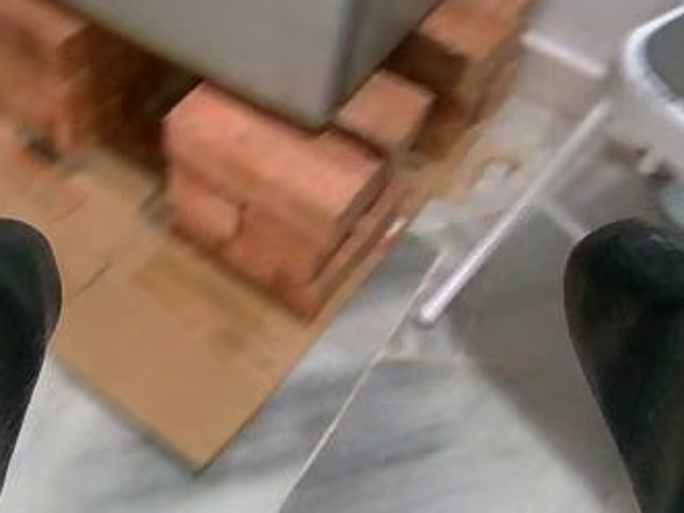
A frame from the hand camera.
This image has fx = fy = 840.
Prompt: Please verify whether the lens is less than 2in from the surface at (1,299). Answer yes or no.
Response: No

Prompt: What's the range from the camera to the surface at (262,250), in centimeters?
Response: 88.4cm

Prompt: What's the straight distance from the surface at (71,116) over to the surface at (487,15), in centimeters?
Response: 49.8cm

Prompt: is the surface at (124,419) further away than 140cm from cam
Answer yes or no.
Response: No

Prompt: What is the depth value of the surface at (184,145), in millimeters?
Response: 841mm

